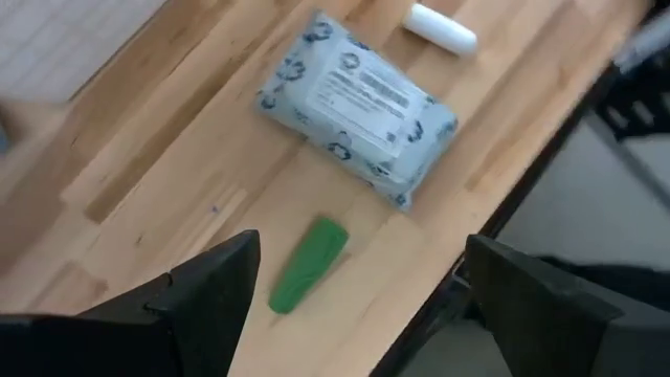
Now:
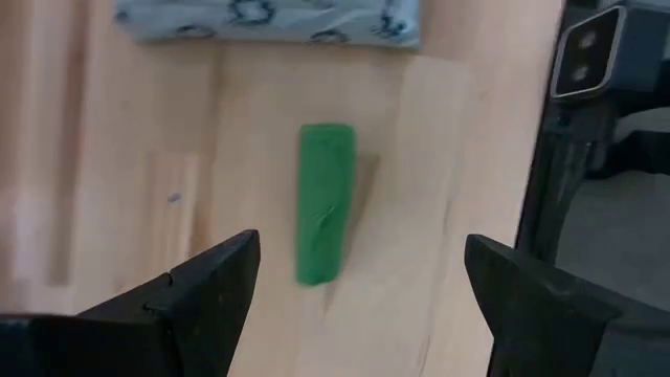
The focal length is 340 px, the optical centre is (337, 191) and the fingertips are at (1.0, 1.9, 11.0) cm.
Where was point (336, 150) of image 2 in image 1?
[331, 238]
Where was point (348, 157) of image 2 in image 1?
[336, 246]
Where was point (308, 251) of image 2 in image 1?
[285, 291]
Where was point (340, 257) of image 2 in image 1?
[297, 302]
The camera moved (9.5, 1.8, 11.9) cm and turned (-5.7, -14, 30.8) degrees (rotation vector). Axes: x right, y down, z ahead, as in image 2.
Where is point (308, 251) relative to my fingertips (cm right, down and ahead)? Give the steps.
Match in image 1: (285, 291)
Lens distortion: small
With the camera's turn undone = (285, 291) rotated by (5.7, 14, -30.8) degrees = (414, 248)
Disparity in x = 414 - 308 = 106 px
Pixels from centre = 414 - 337 = 77 px
Depth = (focal length · move right - pixels from centre · move ahead) / disparity = (340 · 9.5 - 77 · 11.9) / 106 = (3230 - 916.3) / 106 = 2313.7 / 106 = 21.8 cm
Right of the camera = (x - centre x) · depth / focal length = (308 - 337) · 21.8 / 340 = -1.9 cm
Down from the camera = (y - centre y) · depth / focal length = (251 - 191) · 21.8 / 340 = 3.8 cm
From the fingertips = (right, down, depth) - fingertips = (-1.9, 3.8, 21.8) - (1.0, 1.9, 11.0) = (-2.9, 1.9, 10.8) cm
Between the fingers? no
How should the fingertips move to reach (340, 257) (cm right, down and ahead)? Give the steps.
Match in image 1: (297, 302)
Lens distortion: small
With the camera's turn undone = (297, 302) rotated by (5.7, 14, -30.8) degrees = (430, 252)
Disparity in x = 430 - 340 = 90 px
Pixels from centre = 430 - 337 = 93 px
Depth = (focal length · move right - pixels from centre · move ahead) / disparity = (340 · 9.5 - 93 · 11.9) / 90 = (3230 - 1106.7) / 90 = 2123.3 / 90 = 23.6 cm
Right of the camera = (x - centre x) · depth / focal length = (340 - 337) · 23.6 / 340 = 0.2 cm
Down from the camera = (y - centre y) · depth / focal length = (257 - 191) · 23.6 / 340 = 4.6 cm
From the fingertips = (right, down, depth) - fingertips = (0.2, 4.6, 23.6) - (1.0, 1.9, 11.0) = (-0.8, 2.7, 12.6) cm
Between the fingers? no
